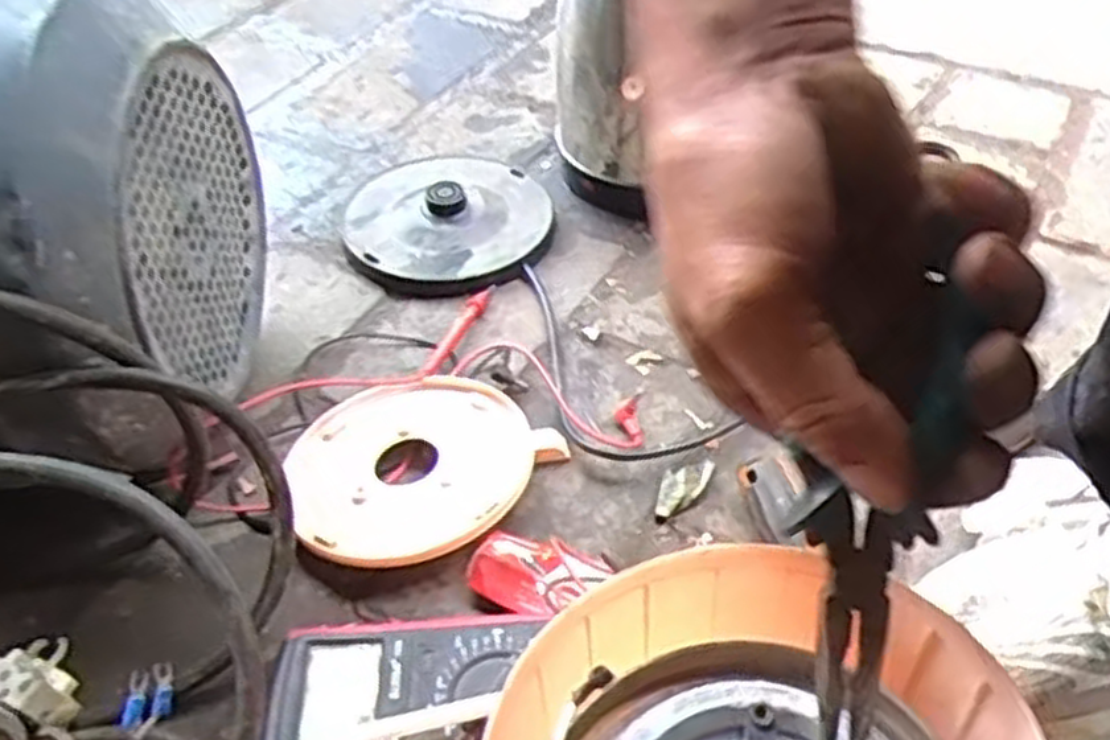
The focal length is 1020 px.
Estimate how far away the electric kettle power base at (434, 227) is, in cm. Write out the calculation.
Endpoints: (340, 232), (555, 214)
Actual size ≈ 15.3 cm
Apparent size = √((555 − 340)² + (232 − 214)²) = 216 px
Distance = focal length × actual size ÷ apparent size = 1020 × 15.3 ÷ 216 = 72.2 cm
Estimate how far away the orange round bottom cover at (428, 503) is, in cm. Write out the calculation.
Endpoints: (291, 496), (567, 441)
Actual size ≈ 15.8 cm
Apparent size = √((567 − 291)² + (496 − 441)²) = 281 px
Distance = focal length × actual size ÷ apparent size = 1020 × 15.8 ÷ 281 = 57.4 cm
